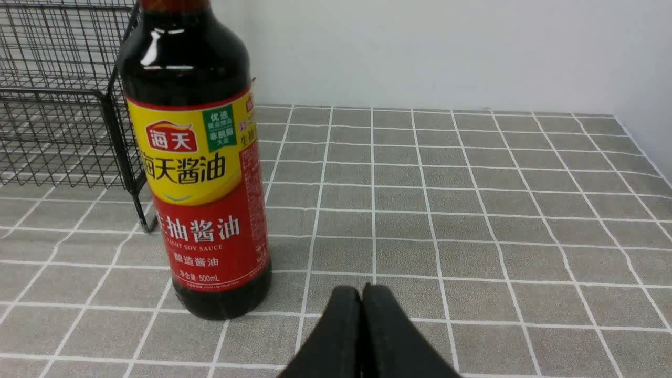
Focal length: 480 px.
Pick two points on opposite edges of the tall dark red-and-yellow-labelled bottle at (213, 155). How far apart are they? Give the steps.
Actual span ≈ 6.0 cm
Endpoints: (143, 164), (258, 150)
Span in pixels = √((258 − 143)² + (164 − 150)²) = 116 px
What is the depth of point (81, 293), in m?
0.335
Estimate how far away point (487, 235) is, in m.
0.401
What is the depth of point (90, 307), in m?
0.325
